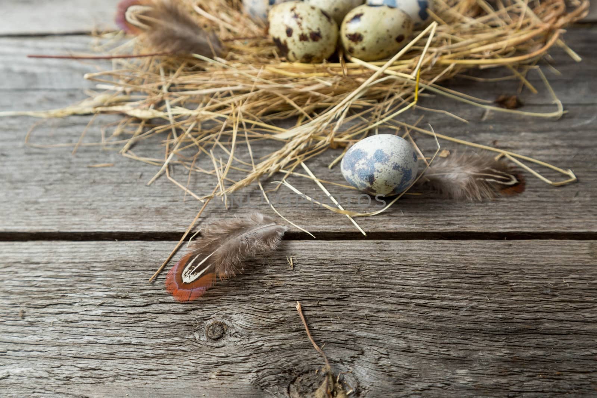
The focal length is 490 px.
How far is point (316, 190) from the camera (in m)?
0.221
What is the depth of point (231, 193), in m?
0.221
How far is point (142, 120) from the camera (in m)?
0.256
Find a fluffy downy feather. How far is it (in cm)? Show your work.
Location: (222, 253)
Endpoints: (167, 290), (272, 219)
Span in pixels = √((272 - 167)² + (290 - 219)²) = 127 px
True span ≈ 5.1 cm
Depth = focal length · true span / span in pixels = 490 · 5.1 / 127 = 19.7 cm
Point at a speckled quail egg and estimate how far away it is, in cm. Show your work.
Location: (380, 165)
Endpoints: (340, 166), (416, 163)
Span in pixels = √((416 - 340)² + (166 - 163)²) = 76 px
True span ≈ 3.1 cm
Depth = focal length · true span / span in pixels = 490 · 3.1 / 76 = 20.0 cm
